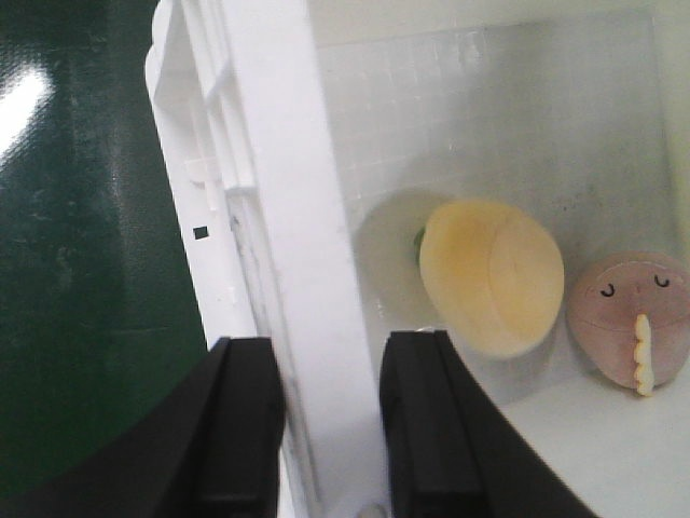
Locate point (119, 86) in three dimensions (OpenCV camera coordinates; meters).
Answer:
(-0.135, -0.094, 0.339)

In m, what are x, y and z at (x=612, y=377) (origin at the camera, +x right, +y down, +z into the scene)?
(0.173, 0.087, 0.332)

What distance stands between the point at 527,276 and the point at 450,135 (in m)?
0.10

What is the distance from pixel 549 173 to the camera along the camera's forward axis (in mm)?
368

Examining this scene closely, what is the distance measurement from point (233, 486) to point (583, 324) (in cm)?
31.7

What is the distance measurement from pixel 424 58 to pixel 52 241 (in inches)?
10.05

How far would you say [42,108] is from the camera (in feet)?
1.08

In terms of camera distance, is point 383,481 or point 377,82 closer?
point 383,481

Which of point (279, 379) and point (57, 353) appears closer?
point (279, 379)

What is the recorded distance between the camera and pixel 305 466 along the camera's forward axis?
9.3 centimetres

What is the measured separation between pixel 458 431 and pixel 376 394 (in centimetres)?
2.3

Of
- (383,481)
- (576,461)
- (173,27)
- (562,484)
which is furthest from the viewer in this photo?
(576,461)

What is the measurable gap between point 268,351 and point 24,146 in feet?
0.97

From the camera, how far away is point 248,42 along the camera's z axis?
3.69 inches

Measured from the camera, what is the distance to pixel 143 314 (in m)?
0.33

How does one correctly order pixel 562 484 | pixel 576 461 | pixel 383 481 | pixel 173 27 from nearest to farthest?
pixel 562 484, pixel 383 481, pixel 173 27, pixel 576 461

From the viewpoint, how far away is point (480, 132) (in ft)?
1.15

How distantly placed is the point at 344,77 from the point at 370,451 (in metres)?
0.28

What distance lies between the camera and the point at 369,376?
0.315ft

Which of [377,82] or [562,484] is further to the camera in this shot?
[377,82]

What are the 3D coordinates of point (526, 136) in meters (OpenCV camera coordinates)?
(0.132, -0.068, 0.365)

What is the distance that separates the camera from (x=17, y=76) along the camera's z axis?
32.7 cm

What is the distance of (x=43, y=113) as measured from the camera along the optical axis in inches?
12.95
